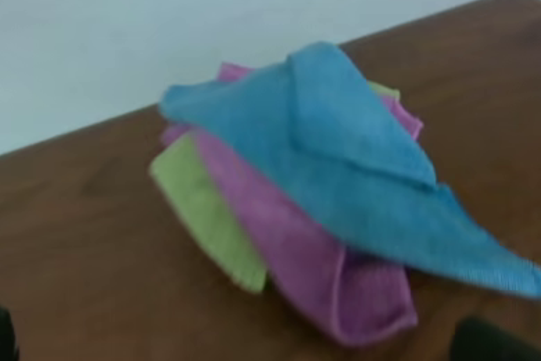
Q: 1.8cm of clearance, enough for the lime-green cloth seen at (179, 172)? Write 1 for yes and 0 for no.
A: 0
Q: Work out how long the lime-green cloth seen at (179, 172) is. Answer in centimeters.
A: 13.0cm.
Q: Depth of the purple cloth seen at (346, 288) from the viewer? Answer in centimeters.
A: 30.5cm.
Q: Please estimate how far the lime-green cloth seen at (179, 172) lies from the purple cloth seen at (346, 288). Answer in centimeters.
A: 15.0cm.
